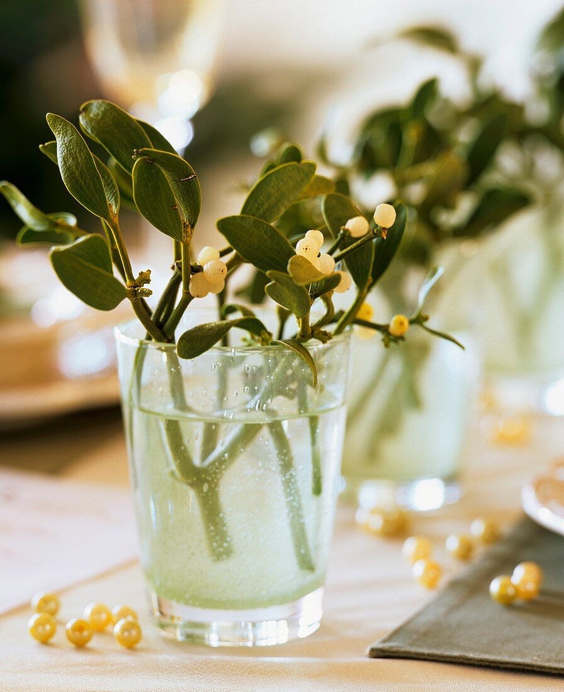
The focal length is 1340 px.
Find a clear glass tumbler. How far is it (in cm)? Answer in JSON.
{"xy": [235, 484], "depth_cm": 41.4}
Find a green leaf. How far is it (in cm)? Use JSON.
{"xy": [78, 168], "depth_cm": 38.3}
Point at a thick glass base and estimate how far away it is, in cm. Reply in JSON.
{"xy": [239, 621], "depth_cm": 42.5}
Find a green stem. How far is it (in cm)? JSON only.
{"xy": [291, 496], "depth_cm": 42.1}
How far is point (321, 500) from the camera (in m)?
0.43
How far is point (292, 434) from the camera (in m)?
0.42
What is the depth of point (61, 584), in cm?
48.3
